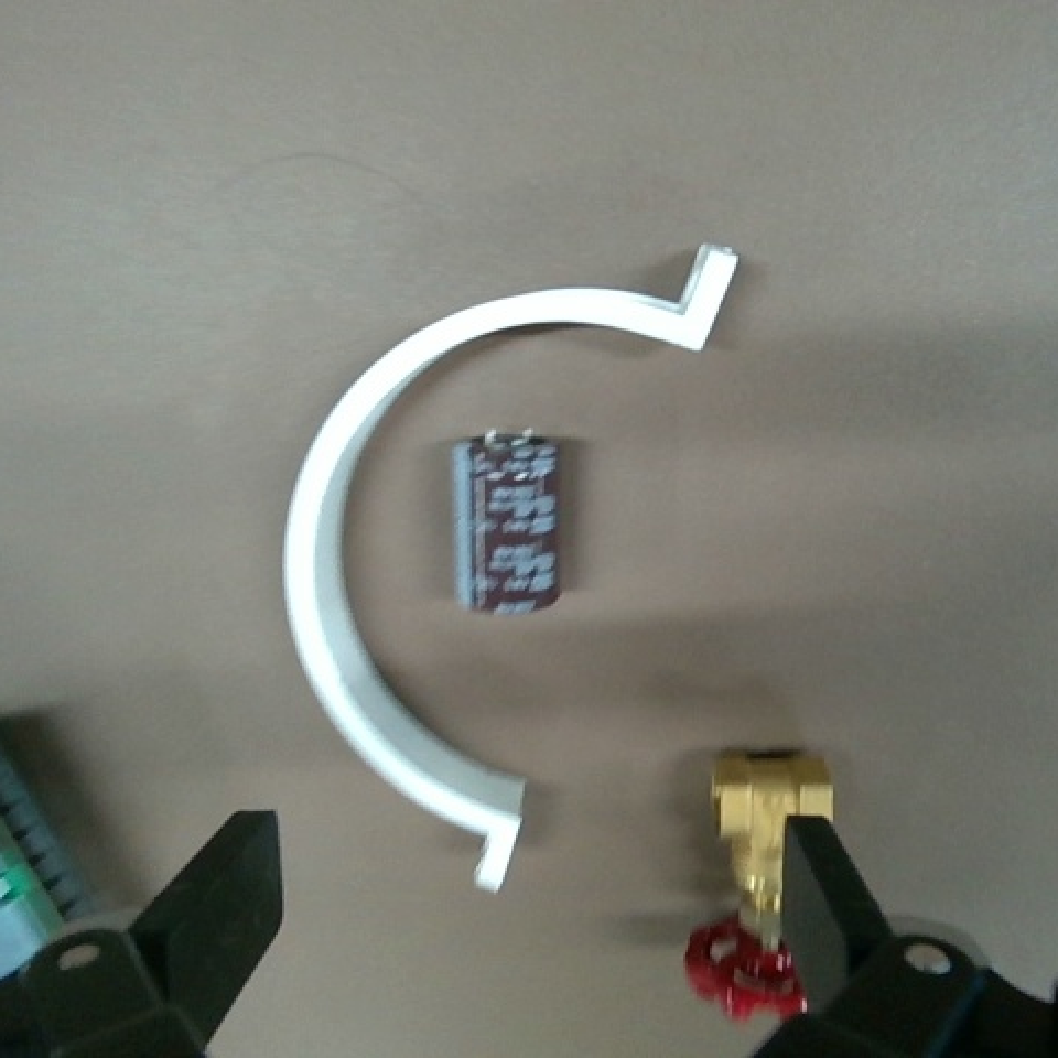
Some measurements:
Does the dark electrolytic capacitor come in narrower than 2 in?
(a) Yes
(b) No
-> a
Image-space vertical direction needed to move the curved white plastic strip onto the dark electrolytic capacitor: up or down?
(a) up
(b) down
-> a
